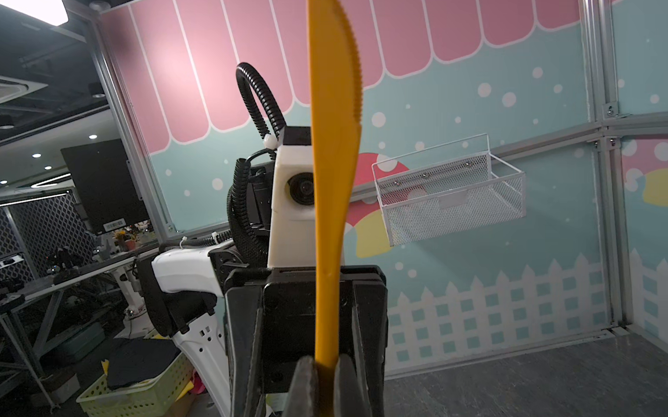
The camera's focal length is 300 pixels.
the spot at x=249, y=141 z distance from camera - 0.695 meters.
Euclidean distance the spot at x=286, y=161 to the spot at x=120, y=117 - 0.742 meters.
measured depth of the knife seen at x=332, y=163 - 0.069 meters.
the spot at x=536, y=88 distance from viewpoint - 0.645 meters.
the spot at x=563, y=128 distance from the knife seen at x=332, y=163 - 0.784 meters.
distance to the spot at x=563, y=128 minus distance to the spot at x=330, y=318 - 0.573 meters.
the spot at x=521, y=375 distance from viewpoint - 0.618 meters.
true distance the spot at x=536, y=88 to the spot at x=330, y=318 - 0.762 meters.
